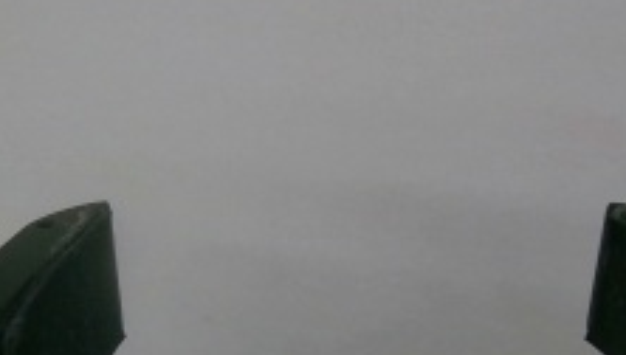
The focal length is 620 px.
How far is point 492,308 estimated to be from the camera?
147mm

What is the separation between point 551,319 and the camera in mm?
143

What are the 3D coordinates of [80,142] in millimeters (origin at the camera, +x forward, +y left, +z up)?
(214, 80, 12)

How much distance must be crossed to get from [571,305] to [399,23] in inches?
5.00

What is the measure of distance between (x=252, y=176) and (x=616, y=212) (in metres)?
0.119

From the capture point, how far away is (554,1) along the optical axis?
226 mm

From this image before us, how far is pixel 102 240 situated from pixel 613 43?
182 millimetres

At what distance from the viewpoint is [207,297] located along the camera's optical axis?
0.163 m

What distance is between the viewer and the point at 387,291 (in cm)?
15.5

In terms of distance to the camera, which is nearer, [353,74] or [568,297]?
[568,297]

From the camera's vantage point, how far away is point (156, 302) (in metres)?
0.164

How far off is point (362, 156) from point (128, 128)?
84mm

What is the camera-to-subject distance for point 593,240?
156 millimetres

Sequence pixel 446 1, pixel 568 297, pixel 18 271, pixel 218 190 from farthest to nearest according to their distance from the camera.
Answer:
pixel 446 1 → pixel 218 190 → pixel 568 297 → pixel 18 271

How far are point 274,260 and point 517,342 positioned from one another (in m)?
0.066

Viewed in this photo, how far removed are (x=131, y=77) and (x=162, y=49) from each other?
0.019 metres

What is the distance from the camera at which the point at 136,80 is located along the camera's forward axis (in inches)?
9.18

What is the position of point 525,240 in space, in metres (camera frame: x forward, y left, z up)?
(0.159, -0.056, -0.017)

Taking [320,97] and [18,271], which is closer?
[18,271]

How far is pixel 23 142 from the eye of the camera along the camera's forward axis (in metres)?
0.217

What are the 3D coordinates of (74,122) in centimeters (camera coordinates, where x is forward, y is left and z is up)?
(22.1, 8.5, 1.9)

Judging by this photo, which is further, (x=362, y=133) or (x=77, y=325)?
(x=362, y=133)

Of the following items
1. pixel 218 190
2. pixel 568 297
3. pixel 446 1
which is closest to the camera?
pixel 568 297
